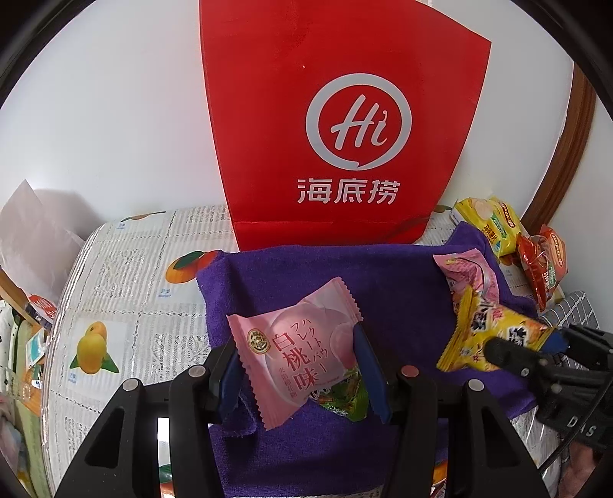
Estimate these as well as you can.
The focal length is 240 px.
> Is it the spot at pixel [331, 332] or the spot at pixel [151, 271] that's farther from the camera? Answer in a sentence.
For the spot at pixel [331, 332] versus the spot at pixel [151, 271], the deeper object is the spot at pixel [151, 271].
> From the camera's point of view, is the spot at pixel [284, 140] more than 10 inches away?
no
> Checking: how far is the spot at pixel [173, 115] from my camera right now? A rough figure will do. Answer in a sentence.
Seen from the camera, the spot at pixel [173, 115] lies at a depth of 8 inches.
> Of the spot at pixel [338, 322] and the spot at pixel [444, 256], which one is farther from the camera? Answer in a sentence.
Looking at the spot at pixel [444, 256] and the spot at pixel [338, 322], the one further back is the spot at pixel [444, 256].
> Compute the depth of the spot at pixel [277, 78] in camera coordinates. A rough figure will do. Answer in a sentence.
From the viewpoint of this photo, the spot at pixel [277, 78] is 5 inches away.
